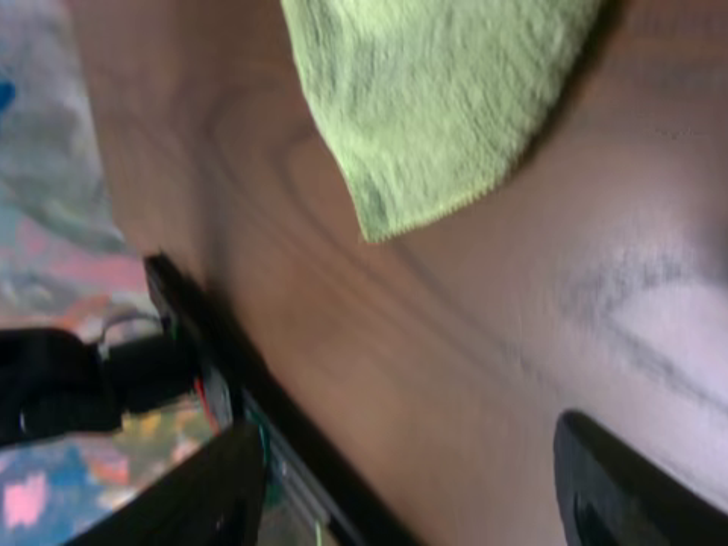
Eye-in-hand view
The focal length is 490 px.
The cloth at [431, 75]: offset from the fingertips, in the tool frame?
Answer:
1.0 centimetres to the right, then 6.3 centimetres up, then 9.0 centimetres forward.
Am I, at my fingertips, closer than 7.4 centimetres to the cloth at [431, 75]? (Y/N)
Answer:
N.
